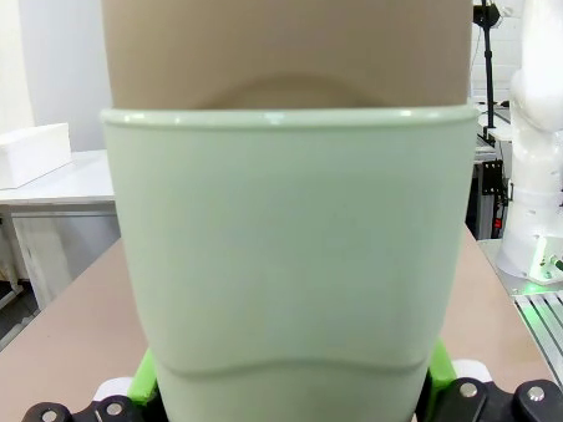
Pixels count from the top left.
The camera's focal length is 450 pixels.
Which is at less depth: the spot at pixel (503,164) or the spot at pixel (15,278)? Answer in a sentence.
The spot at pixel (503,164) is closer.
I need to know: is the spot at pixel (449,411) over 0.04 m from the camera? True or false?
true
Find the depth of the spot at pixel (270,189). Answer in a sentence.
I'd say 0.061 m.
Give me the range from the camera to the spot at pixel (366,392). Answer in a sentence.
The depth is 0.080 m.
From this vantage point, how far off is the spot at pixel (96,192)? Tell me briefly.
Close to 1.127 m.
